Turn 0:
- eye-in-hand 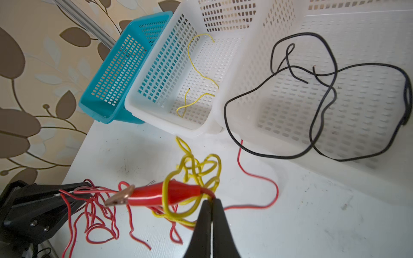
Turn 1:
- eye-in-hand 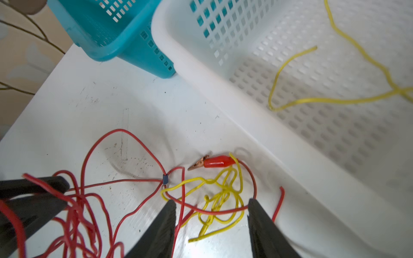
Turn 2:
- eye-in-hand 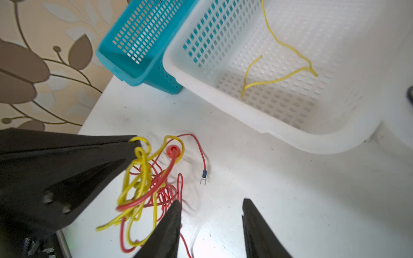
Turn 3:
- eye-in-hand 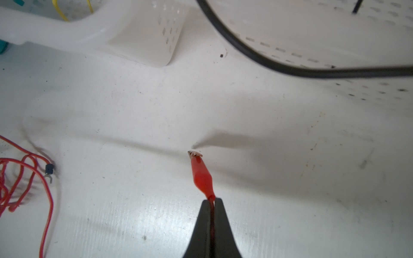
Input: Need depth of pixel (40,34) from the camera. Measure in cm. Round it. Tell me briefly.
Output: Pixel (40,34) lies at roughly 7 cm from the camera.
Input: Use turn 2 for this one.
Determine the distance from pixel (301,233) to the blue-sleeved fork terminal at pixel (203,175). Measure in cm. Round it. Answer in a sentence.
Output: The real-world distance between pixel (301,233) and the blue-sleeved fork terminal at pixel (203,175) is approximately 15 cm.
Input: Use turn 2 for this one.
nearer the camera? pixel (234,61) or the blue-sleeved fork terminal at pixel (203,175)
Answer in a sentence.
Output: Out of pixel (234,61) and the blue-sleeved fork terminal at pixel (203,175), closest to the camera is the blue-sleeved fork terminal at pixel (203,175).
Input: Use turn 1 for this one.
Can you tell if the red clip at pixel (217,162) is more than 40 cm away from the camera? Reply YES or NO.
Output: NO.
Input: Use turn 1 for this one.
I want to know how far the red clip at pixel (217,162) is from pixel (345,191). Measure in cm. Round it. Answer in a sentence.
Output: The straight-line distance between the red clip at pixel (217,162) and pixel (345,191) is 13 cm.
